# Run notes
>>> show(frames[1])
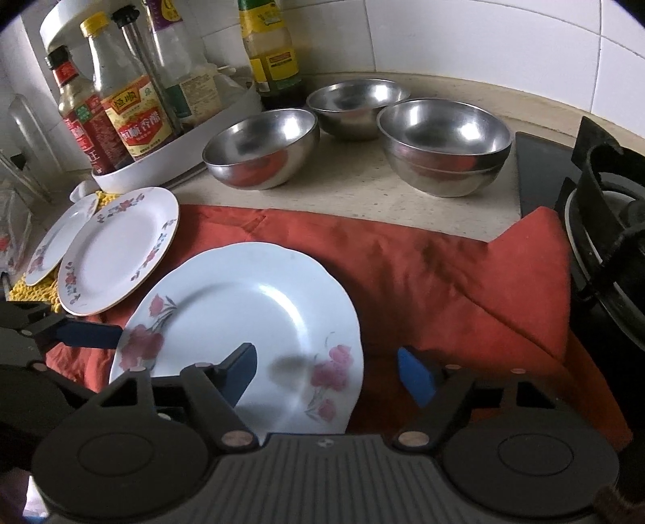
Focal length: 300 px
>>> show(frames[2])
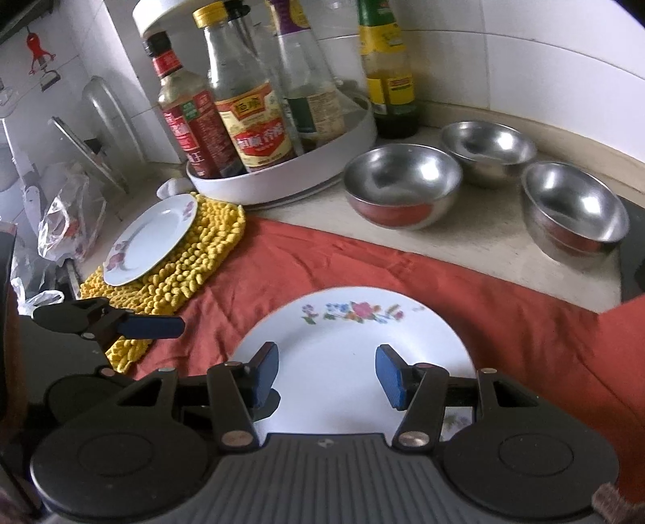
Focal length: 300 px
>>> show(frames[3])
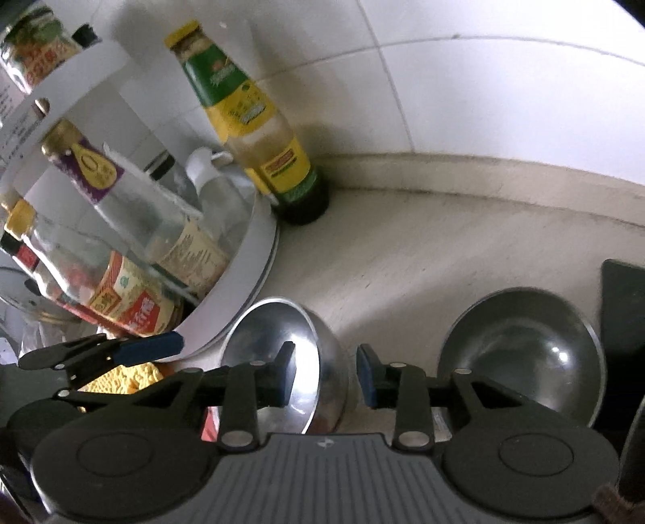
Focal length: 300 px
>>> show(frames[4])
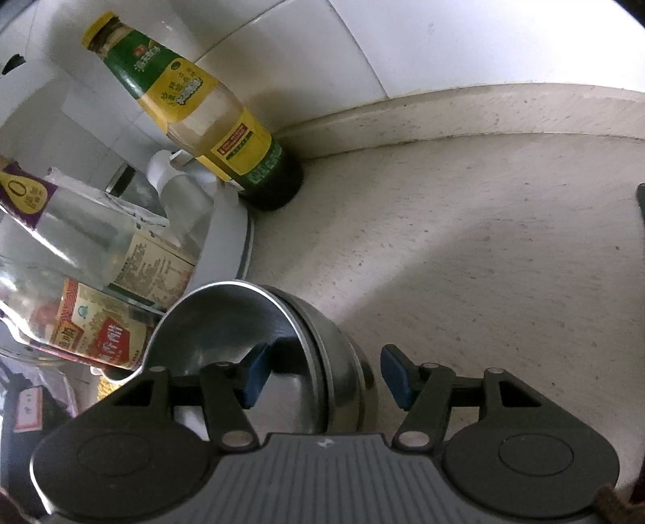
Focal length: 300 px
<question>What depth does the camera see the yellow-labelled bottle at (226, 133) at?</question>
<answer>I'd say 224 mm.</answer>
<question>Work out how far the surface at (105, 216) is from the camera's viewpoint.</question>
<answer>179 mm, roughly.</answer>
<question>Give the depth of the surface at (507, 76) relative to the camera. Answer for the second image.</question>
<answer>About 287 mm from the camera.</answer>
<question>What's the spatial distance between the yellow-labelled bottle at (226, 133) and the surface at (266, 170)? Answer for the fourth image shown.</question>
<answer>Roughly 54 mm in a straight line.</answer>
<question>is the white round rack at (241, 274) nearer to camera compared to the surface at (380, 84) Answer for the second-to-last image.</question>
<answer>no</answer>
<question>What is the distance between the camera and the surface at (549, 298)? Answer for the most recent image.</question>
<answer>The surface at (549, 298) sits about 143 mm away.</answer>
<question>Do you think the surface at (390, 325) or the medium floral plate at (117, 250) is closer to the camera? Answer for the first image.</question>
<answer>It looks like the surface at (390, 325) is nearer.</answer>
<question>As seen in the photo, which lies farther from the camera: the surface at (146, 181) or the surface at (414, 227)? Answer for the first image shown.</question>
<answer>That's the surface at (146, 181).</answer>
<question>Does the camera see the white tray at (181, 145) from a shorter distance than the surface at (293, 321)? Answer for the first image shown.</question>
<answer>no</answer>
